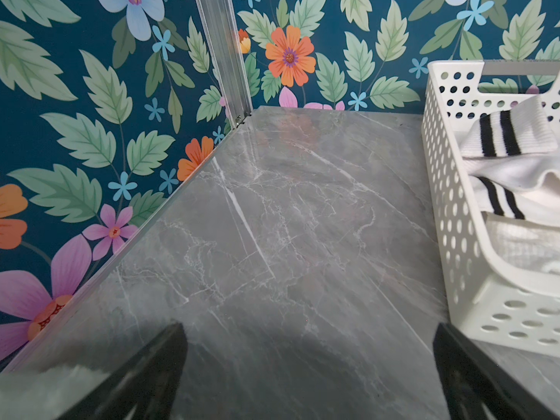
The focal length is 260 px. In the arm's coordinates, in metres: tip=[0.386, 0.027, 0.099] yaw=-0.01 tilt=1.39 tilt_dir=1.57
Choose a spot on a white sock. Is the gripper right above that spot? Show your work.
White sock: pixel (507, 133)
Where the gripper would land: (323, 414)
Offset right in the image ≈ 0.189 m
Offset up in the image ≈ 0.190 m
Image right, in the arm's axes = (cos(yaw), sin(yaw)) = (cos(-0.01), sin(-0.01)) = (1.000, -0.010)
Image up, in the arm's axes = (-sin(yaw), cos(yaw)) = (0.010, 1.000)
Move = offset right · image right + offset up · image up = 0.189 · (1.000, -0.010) + 0.190 · (0.010, 1.000) = (0.191, 0.188) m
Goal = tip + move = (0.386, 0.027) + (0.191, 0.188) = (0.577, 0.215) m
Length of the move = √(0.191² + 0.188²) = 0.268 m
Lined up (within 0.02 m)? 0.268 ≥ 0.02, so no
